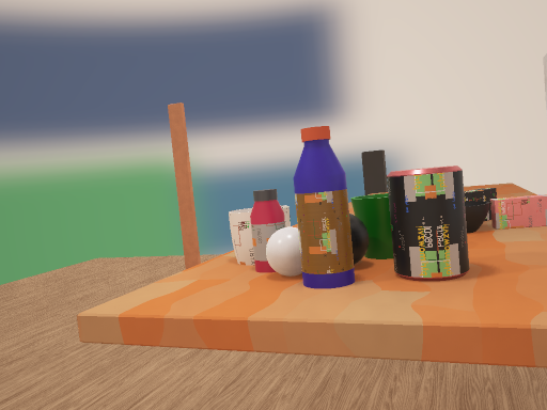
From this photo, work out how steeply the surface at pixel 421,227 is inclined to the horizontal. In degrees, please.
90 deg

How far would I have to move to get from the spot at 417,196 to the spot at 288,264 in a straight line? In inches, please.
6.2 inches

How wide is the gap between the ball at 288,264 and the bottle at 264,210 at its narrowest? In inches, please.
0.2 inches

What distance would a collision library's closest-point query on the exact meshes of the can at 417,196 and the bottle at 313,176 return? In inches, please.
1.7 inches

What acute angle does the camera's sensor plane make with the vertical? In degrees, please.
4 deg

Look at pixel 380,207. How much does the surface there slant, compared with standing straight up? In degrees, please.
8 deg

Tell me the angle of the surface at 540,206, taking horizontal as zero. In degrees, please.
90 deg

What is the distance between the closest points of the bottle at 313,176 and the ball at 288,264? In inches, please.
0.2 inches

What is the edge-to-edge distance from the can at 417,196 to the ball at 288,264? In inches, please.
3.5 inches

